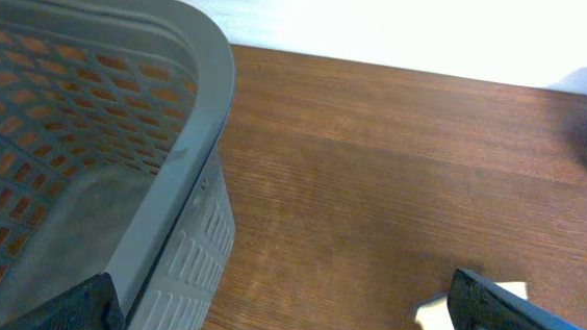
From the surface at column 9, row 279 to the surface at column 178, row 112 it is 30.1cm.
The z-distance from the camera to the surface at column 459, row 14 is 43.5cm.
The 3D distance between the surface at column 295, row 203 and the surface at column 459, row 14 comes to 32.0cm.
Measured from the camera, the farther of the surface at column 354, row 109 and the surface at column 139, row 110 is the surface at column 354, row 109.
